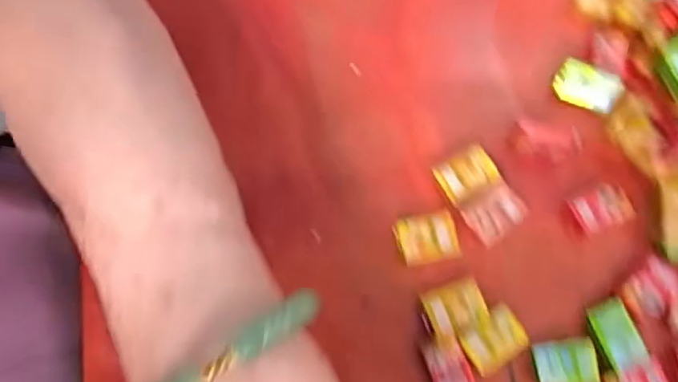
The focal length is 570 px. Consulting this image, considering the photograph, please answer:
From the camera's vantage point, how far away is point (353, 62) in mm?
279

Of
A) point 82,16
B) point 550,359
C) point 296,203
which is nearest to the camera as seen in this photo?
point 82,16

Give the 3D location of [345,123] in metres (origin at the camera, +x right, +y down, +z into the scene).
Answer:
(0.003, -0.032, 0.270)

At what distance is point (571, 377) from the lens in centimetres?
23.3

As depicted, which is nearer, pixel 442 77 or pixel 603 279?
pixel 603 279

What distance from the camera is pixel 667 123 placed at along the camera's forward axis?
0.828ft

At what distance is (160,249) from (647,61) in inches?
9.13

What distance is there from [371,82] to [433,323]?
117 mm

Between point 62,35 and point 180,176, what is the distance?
0.195 feet

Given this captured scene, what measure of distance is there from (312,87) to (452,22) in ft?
0.253

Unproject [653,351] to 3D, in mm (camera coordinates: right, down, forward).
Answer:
(133, 68, 241)

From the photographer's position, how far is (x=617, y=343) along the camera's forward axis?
0.239 m

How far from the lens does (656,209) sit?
0.249 meters

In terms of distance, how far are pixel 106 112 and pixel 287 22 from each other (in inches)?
5.05

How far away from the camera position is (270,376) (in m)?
0.171

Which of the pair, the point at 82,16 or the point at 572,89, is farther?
the point at 572,89

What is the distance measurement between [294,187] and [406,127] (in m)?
0.060

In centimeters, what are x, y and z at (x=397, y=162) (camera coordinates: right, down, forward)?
(2.7, -1.3, 26.5)

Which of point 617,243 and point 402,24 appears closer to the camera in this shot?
point 617,243

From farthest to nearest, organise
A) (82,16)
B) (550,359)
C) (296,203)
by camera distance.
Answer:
(296,203), (550,359), (82,16)

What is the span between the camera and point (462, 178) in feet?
0.850

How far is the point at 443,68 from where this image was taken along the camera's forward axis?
0.278m

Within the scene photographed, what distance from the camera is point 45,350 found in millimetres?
242
